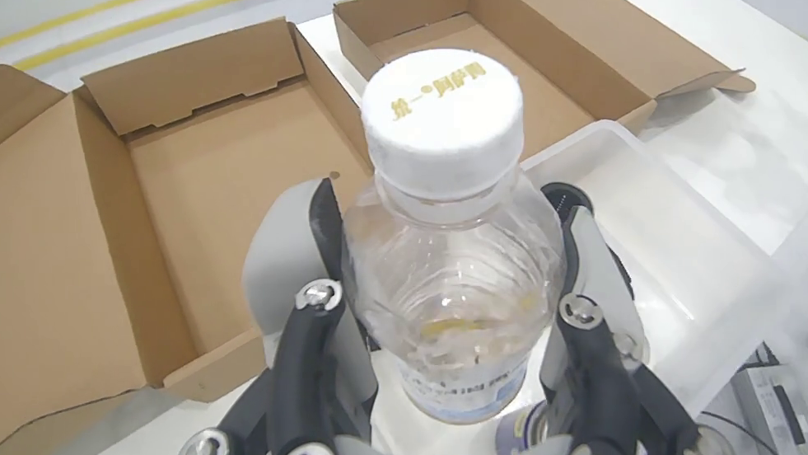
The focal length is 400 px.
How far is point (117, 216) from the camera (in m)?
0.30
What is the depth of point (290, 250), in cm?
10.2
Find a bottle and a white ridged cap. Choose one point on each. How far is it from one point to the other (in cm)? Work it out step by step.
Bottle: at (455, 246), depth ≈ 9.9 cm
White ridged cap: at (440, 113), depth ≈ 8.2 cm
Offset across the image ≈ 2.9 cm
Depth offset = 9.9 − 8.2 = 1.7 cm
Straight-line distance = √(offset across the image² + depth offset²) = √(2.9² + 1.7²) = 3.4 cm
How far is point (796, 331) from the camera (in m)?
1.12
